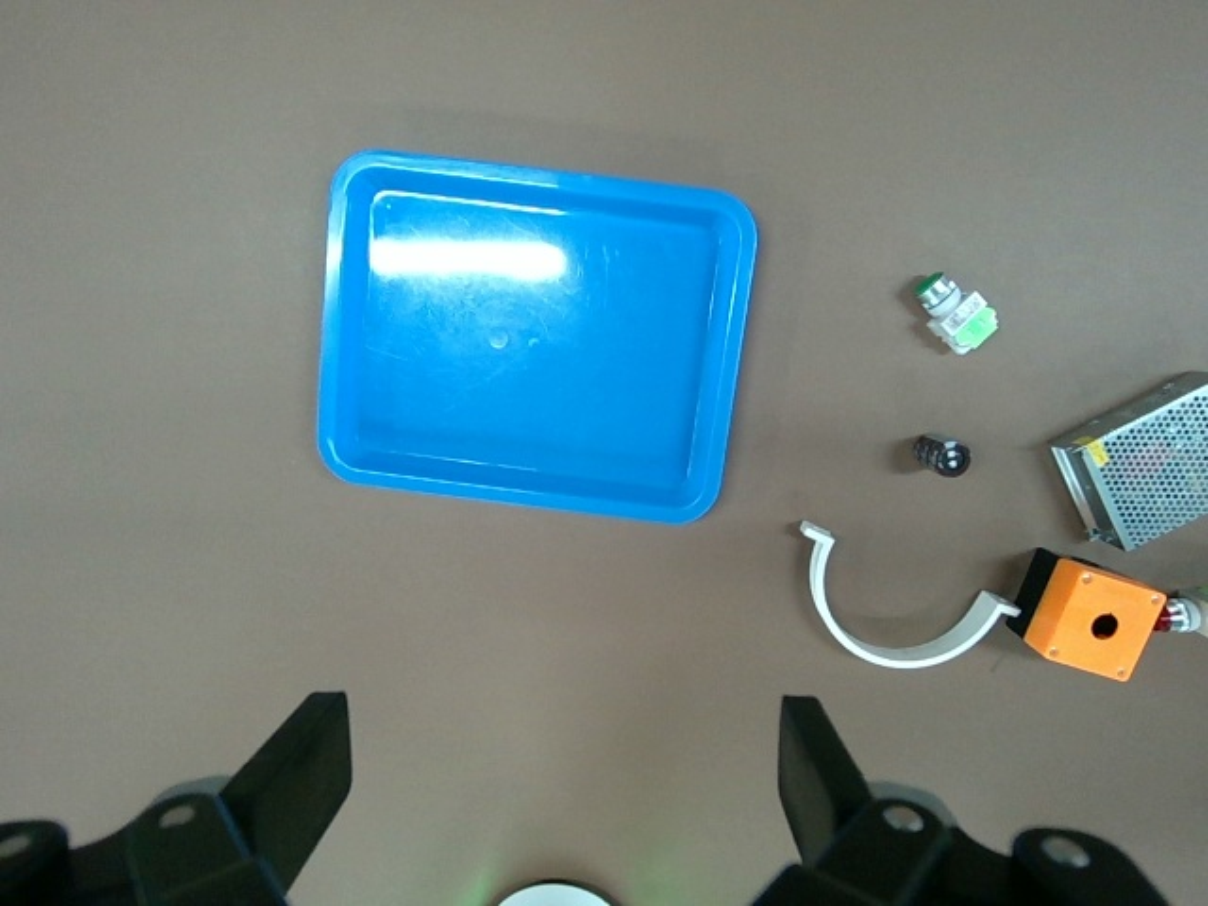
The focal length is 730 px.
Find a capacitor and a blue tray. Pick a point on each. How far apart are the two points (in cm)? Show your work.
Capacitor: pixel (940, 453), depth ~ 57.1 cm
Blue tray: pixel (535, 325), depth ~ 60.2 cm
Difference in the image plane ~ 33.8 cm
Depth difference = 60.2 - 57.1 = 3.1 cm
Straight-line distance = sqrt(difference in the image plane**2 + depth difference**2) = sqrt(33.8**2 + 3.1**2) = 33.9 cm
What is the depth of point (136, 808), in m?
0.69
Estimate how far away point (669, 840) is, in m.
0.69
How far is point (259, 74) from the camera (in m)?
0.57
